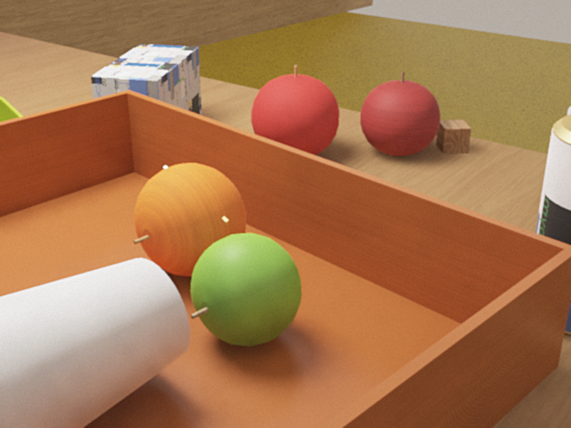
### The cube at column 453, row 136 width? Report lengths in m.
It's about 0.031 m across.

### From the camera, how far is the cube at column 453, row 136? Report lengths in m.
Estimated at 0.714 m.

